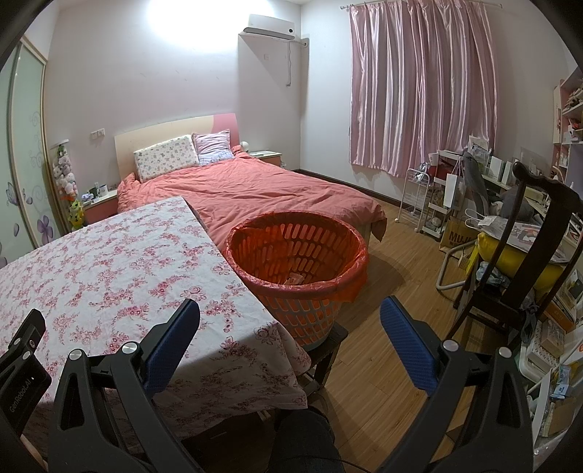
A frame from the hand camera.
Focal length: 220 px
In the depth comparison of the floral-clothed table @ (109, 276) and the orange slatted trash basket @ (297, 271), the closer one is the floral-clothed table.
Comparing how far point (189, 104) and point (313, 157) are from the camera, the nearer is point (189, 104).
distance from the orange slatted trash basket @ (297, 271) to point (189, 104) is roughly 2.45 m
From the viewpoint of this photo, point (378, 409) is 0.67 m away.
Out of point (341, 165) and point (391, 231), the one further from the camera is point (341, 165).
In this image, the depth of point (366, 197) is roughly 1.36 m.
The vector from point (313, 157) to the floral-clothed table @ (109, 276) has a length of 3.20 m.
